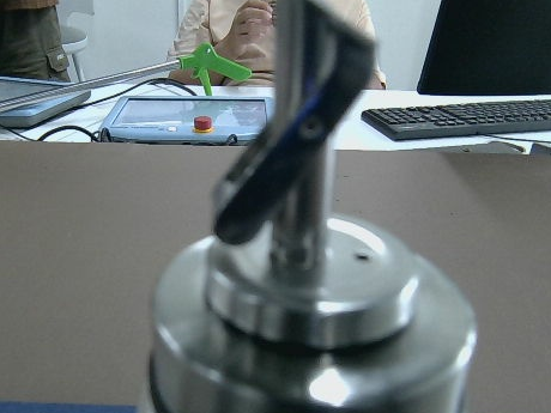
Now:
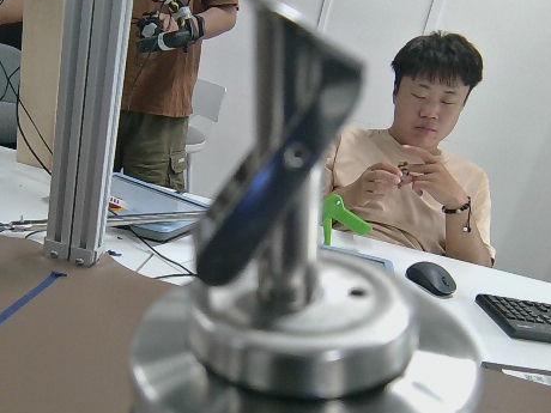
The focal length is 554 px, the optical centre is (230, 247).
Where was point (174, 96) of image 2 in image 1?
out of view
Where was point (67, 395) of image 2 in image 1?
out of view
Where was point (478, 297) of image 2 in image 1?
[363, 113]
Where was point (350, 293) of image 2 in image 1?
moved
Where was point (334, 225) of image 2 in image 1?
[216, 79]
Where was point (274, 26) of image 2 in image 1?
moved
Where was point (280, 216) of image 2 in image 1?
moved
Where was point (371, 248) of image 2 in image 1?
[256, 94]
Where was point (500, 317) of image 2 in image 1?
[382, 125]
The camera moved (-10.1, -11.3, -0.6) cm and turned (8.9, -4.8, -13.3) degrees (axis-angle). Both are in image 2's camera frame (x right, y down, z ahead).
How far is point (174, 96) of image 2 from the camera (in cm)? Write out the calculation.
Match in image 1: out of view, so can't triangulate
Estimated depth ≈ 167.9 cm
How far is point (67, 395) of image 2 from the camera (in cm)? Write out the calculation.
Match in image 1: out of view, so can't triangulate
Estimated depth ≈ 45.3 cm
